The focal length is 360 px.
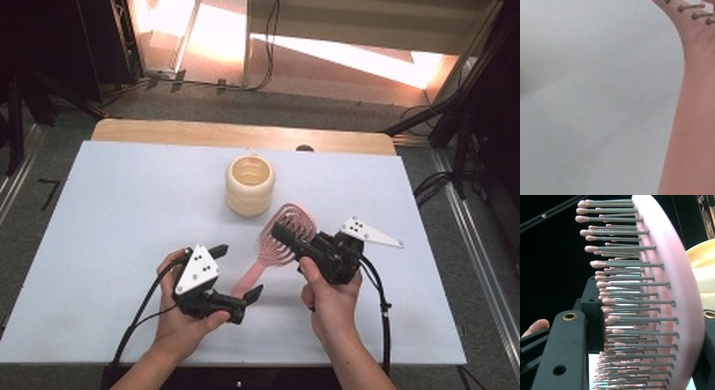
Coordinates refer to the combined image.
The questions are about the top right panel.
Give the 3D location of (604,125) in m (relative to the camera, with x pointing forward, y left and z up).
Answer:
(0.233, 0.008, -0.018)

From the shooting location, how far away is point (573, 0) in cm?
36.6

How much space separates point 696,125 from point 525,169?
0.391ft

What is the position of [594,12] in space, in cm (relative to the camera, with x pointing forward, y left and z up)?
(34.8, 2.1, 8.3)

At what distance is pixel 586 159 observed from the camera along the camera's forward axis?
0.693ft

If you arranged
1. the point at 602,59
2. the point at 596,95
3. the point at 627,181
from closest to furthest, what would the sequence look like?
1. the point at 627,181
2. the point at 596,95
3. the point at 602,59

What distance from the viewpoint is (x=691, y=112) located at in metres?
0.12

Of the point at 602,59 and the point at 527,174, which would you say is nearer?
the point at 527,174

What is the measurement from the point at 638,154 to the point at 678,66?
9.9 cm

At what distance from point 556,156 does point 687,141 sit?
11.1 cm

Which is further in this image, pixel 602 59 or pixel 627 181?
pixel 602 59

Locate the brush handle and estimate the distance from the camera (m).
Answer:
(697, 156), 0.120 m

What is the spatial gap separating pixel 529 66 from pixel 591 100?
0.06 meters

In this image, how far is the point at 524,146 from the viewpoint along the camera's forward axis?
0.22 m

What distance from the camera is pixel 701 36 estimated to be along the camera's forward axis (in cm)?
11.8

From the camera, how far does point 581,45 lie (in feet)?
1.00

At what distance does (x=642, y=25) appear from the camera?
0.33m

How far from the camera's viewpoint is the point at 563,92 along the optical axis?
256 mm
